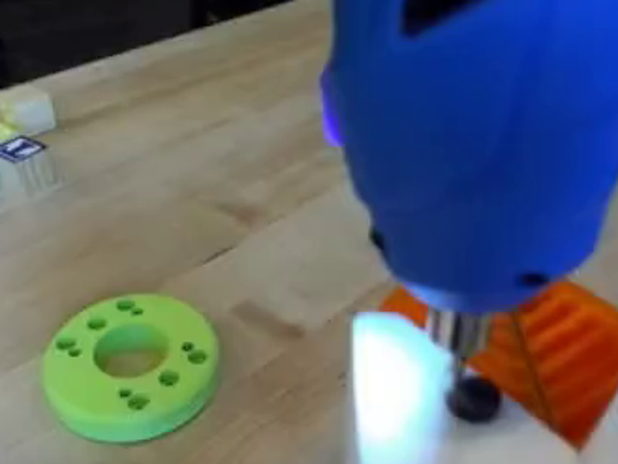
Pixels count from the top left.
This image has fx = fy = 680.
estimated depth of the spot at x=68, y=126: 0.59 m
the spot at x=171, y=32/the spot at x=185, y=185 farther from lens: the spot at x=171, y=32
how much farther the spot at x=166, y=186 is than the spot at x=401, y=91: 0.44 m
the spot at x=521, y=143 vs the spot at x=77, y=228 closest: the spot at x=521, y=143
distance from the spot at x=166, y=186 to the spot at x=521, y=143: 0.46 m
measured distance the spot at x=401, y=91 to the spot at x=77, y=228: 0.43 m
